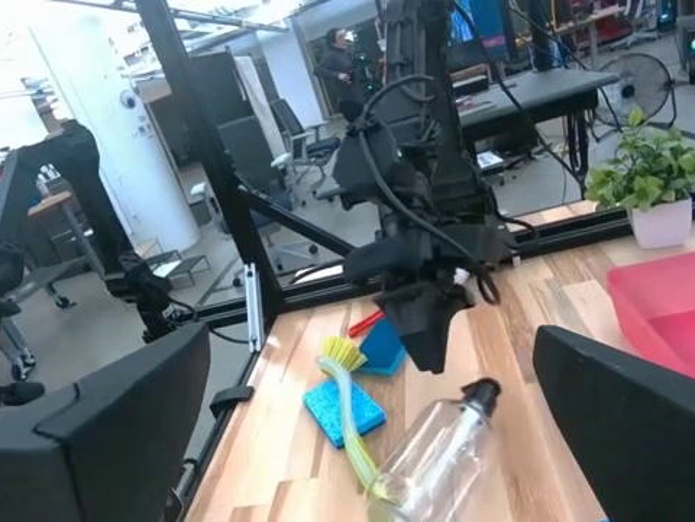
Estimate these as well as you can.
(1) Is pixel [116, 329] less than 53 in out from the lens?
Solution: no
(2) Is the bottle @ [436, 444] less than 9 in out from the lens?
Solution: no
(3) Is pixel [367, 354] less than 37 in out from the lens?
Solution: yes
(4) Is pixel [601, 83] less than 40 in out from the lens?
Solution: no
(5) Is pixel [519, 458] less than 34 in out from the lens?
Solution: yes
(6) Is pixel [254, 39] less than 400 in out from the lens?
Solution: yes
